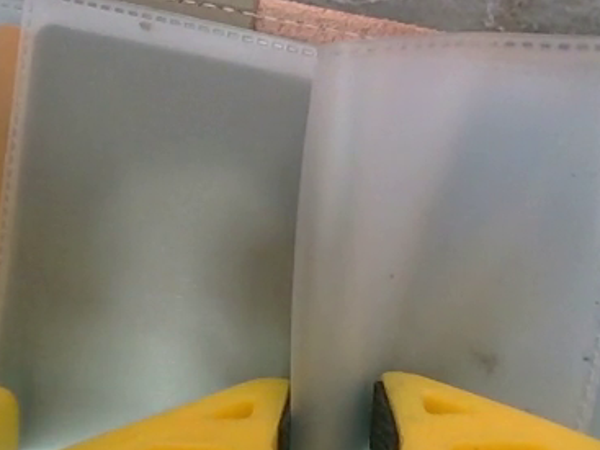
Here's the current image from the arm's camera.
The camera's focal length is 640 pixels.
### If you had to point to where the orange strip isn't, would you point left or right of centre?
right

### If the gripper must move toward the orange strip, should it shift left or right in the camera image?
left

